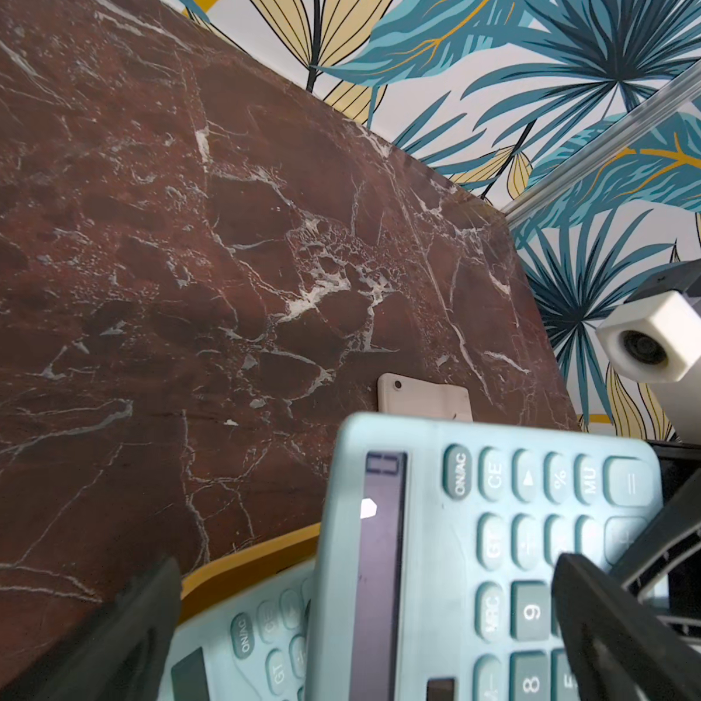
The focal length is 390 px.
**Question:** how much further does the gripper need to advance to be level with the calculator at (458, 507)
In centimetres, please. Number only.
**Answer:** 3.5

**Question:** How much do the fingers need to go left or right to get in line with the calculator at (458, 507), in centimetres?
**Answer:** 3.2 right

